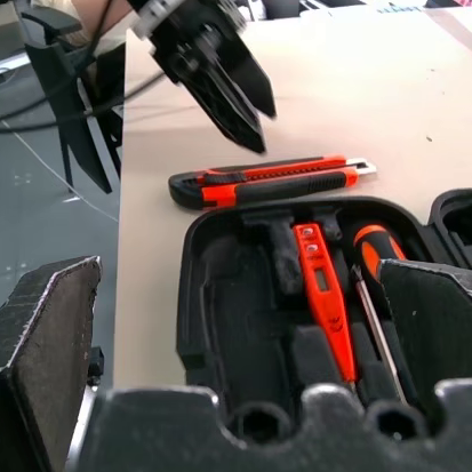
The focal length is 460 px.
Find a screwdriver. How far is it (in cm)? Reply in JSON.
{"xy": [324, 292], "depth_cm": 24.4}
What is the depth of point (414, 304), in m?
0.09
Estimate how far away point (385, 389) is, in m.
0.20
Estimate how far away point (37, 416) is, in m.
0.06
